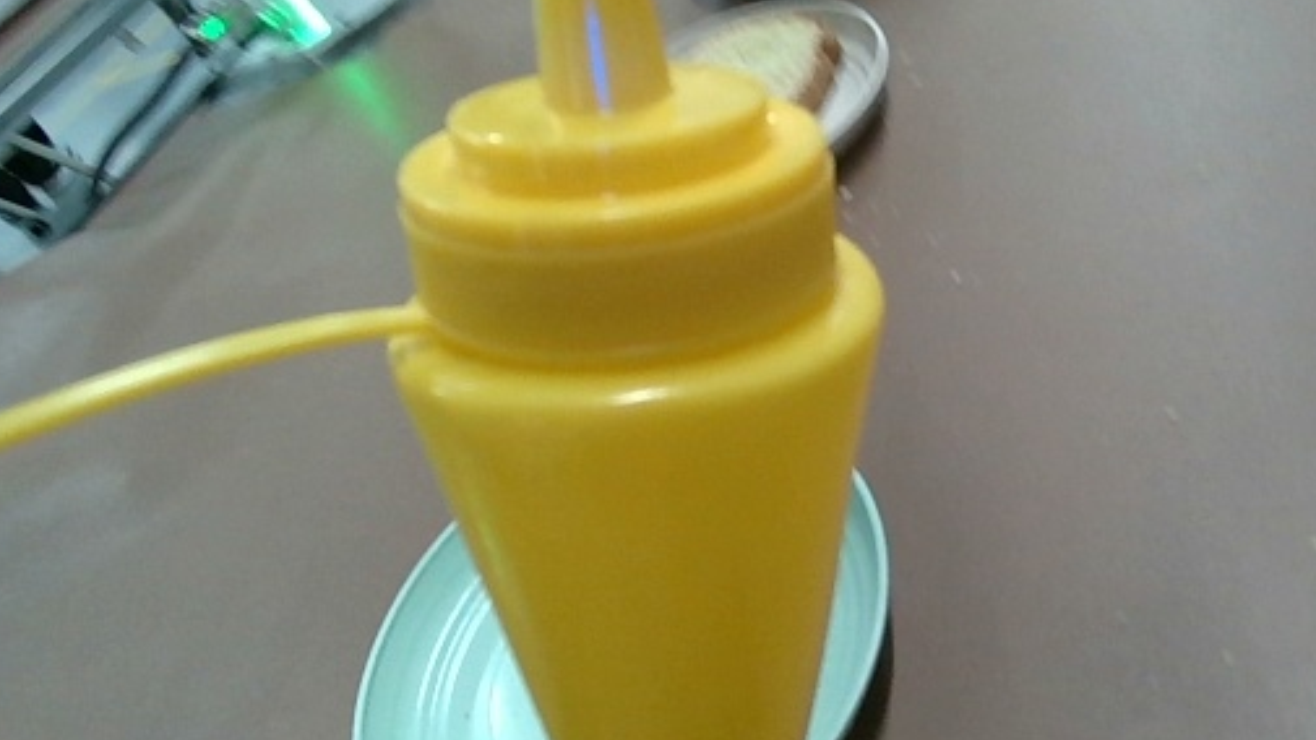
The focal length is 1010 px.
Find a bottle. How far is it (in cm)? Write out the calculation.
Position in the image: (631, 373)
Edge pixels: (425, 445), (852, 470)
Size in pixels = √((852 − 425)² + (470 − 445)²) = 428 px
True size ≈ 3.7 cm
Distance from the camera = focal length × true size ÷ size in pixels = 1010 × 3.7 ÷ 428 = 8.7 cm
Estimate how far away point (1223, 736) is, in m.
0.273
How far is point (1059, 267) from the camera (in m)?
0.414
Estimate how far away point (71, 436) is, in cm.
62.6
